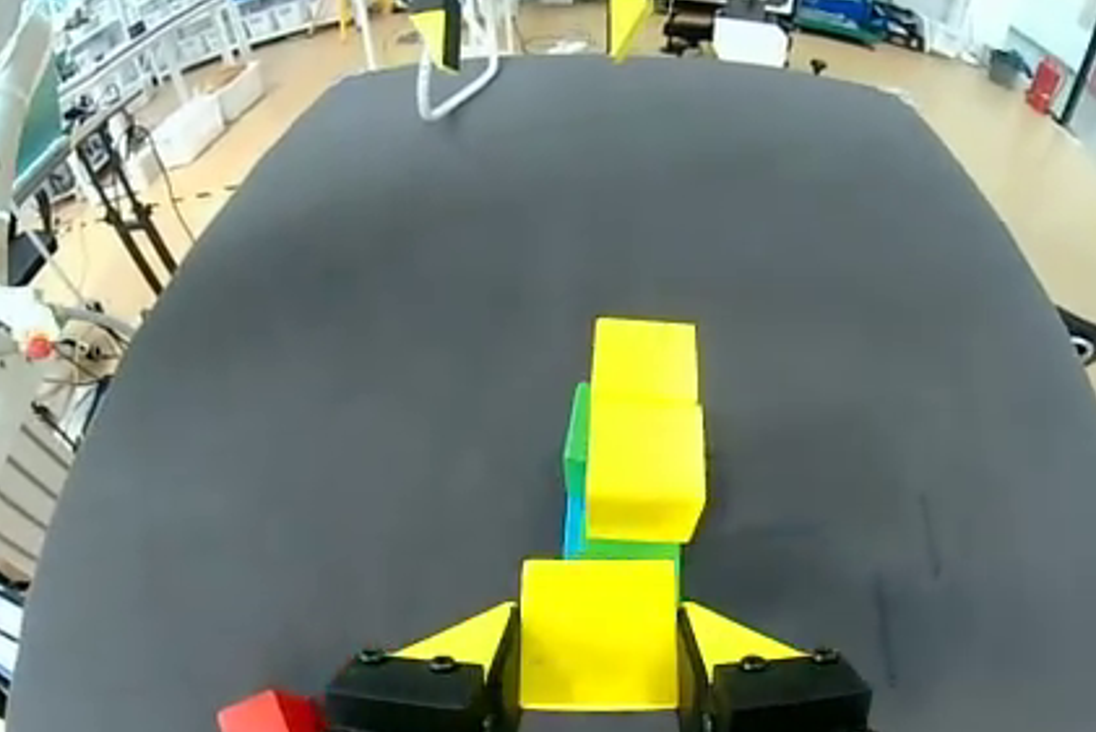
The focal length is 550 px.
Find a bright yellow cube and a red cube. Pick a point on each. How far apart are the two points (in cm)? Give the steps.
Bright yellow cube: at (644, 358), depth ≈ 15.7 cm
Red cube: at (269, 730), depth ≈ 13.8 cm
Gap in the image plane ≈ 17.9 cm
Depth gap = 15.7 − 13.8 = 1.9 cm
Straight-line distance = √(gap in the image plane² + depth gap²) = √(17.9² + 1.9²) = 18.0 cm
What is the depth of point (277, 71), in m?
2.730
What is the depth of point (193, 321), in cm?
28.8
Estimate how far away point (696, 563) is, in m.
0.212
